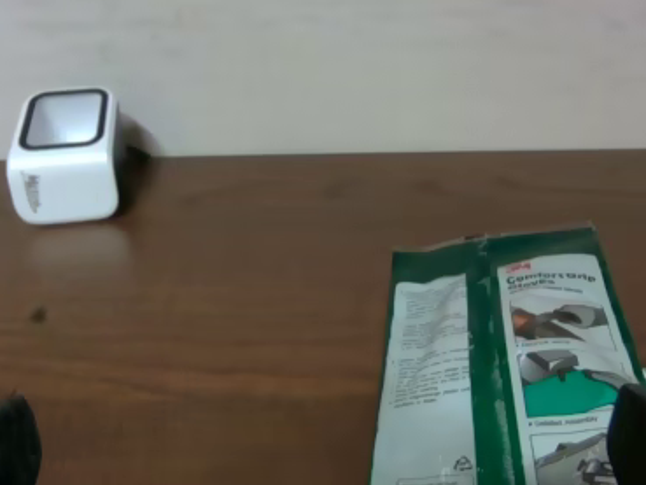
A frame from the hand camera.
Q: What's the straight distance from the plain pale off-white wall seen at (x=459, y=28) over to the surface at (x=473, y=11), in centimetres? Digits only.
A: 2.0
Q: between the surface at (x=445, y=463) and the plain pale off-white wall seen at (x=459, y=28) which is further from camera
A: plain pale off-white wall seen at (x=459, y=28)
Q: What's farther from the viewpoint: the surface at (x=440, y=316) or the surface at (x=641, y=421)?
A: surface at (x=440, y=316)
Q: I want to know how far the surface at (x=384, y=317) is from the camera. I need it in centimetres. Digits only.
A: 38.2
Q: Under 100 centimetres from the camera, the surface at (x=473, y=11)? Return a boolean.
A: true
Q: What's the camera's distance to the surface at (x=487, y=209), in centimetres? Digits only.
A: 50.6
